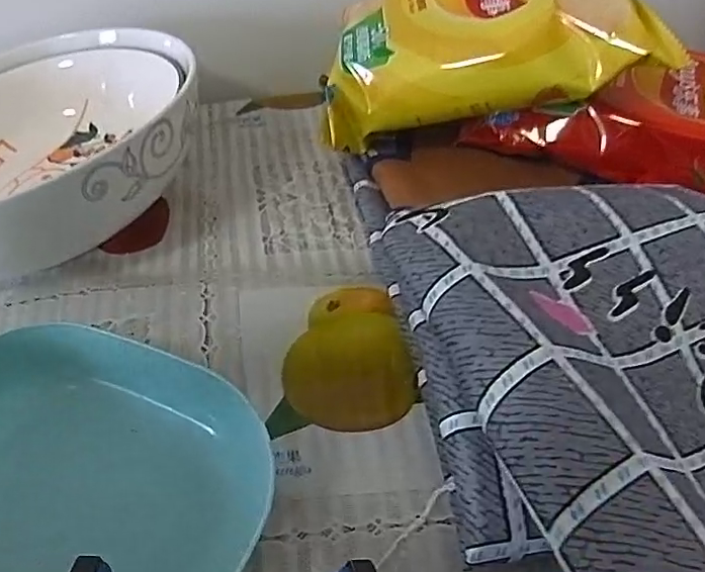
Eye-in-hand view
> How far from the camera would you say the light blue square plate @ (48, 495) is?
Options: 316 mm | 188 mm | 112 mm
188 mm
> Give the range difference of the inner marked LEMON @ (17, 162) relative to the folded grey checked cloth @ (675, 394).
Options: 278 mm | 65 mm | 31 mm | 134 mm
134 mm
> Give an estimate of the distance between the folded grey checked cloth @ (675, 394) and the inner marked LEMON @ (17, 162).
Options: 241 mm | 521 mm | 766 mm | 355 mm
355 mm
